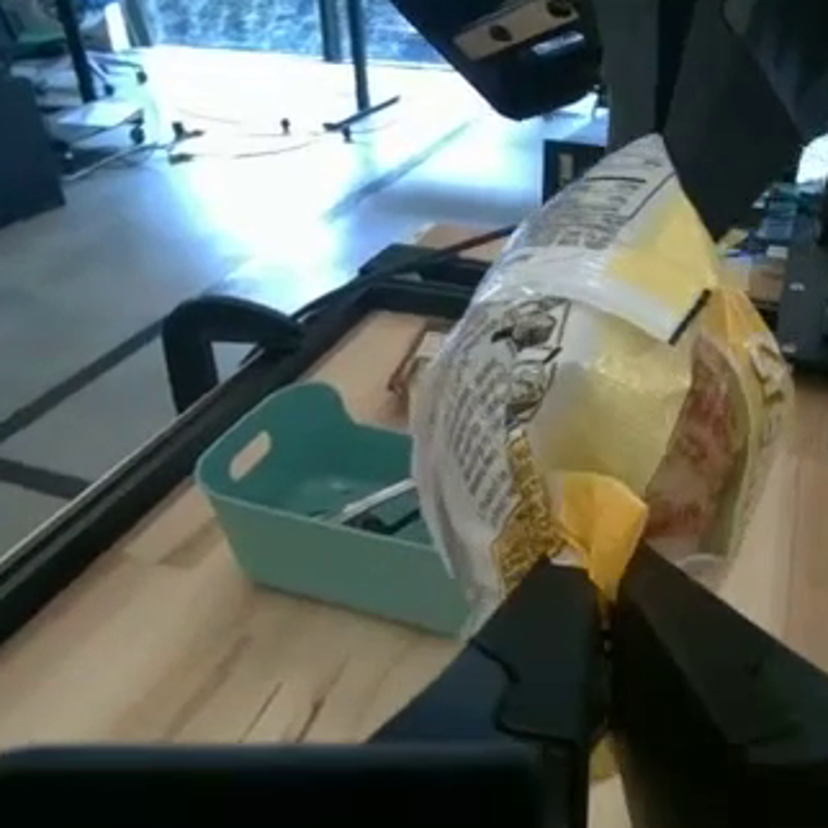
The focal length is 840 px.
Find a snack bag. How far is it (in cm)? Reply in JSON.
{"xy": [605, 389], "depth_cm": 10.3}
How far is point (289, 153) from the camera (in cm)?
396.1
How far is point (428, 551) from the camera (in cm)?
32.6
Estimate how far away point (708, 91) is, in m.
0.14
